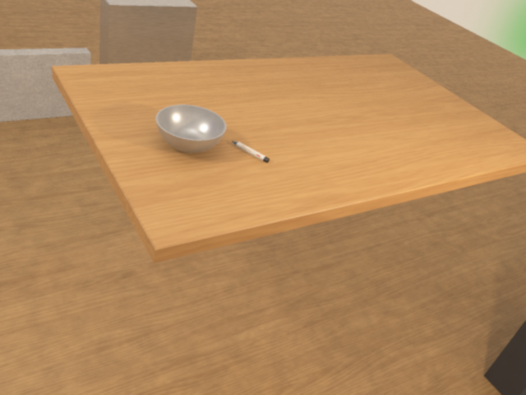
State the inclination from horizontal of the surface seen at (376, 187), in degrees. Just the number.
0
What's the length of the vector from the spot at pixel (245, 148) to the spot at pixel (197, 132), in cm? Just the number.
9.8
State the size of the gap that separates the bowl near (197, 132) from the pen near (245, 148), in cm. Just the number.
3.5
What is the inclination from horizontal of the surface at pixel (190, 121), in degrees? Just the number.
55
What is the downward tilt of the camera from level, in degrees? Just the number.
36
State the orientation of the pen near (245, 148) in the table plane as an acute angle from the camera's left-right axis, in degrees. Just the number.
34
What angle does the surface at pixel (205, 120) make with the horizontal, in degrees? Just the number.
63
